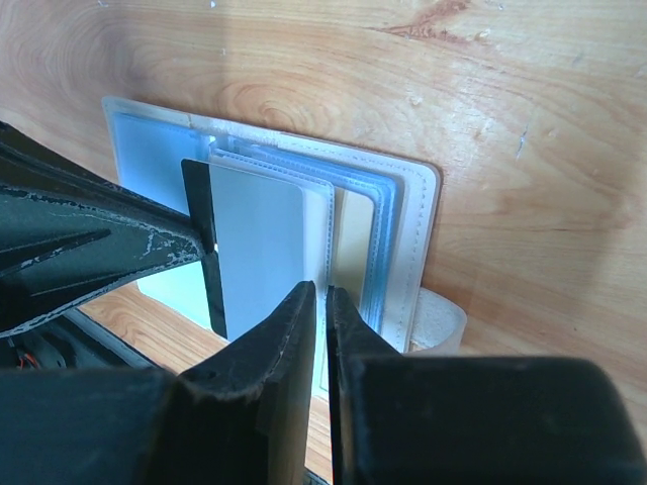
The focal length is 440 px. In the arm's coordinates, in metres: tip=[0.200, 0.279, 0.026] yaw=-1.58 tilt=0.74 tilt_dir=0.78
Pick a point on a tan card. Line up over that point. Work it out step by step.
Tan card: at (354, 237)
Where the gripper would land: (344, 276)
Offset right in the picture ~ 0.010 m
Offset up in the picture ~ 0.020 m
Picture right, in the arm's axes = (cos(yaw), sin(yaw)) = (cos(-1.58), sin(-1.58)) = (-0.009, -1.000)
Picture up, in the arm's axes = (-sin(yaw), cos(yaw)) = (1.000, -0.009)
Move = offset right * picture right + offset up * picture up = 0.010 * (-0.009, -1.000) + 0.020 * (1.000, -0.009) = (0.020, -0.010) m
Goal = tip + move = (0.200, 0.279) + (0.020, -0.010) = (0.220, 0.269) m
Length of the move = sqrt(0.020**2 + (-0.010)**2) = 0.022 m
Lined up to begin with (within 0.02 m)? 0.022 >= 0.02, so no
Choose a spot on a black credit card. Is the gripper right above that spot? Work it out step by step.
Black credit card: at (243, 235)
Where the gripper would land: (344, 276)
Offset right in the picture ~ -0.039 m
Offset up in the picture ~ 0.012 m
Picture right, in the arm's axes = (cos(yaw), sin(yaw)) = (cos(-1.58), sin(-1.58)) = (-0.009, -1.000)
Picture up, in the arm's axes = (-sin(yaw), cos(yaw)) = (1.000, -0.009)
Move = offset right * picture right + offset up * picture up = -0.039 * (-0.009, -1.000) + 0.012 * (1.000, -0.009) = (0.012, 0.039) m
Goal = tip + move = (0.200, 0.279) + (0.012, 0.039) = (0.212, 0.318) m
Length of the move = sqrt(0.012**2 + 0.039**2) = 0.041 m
Lined up (within 0.02 m)? 0.041 >= 0.02, so no
